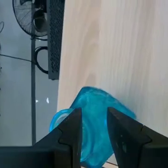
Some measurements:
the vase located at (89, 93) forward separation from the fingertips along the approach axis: 54 mm
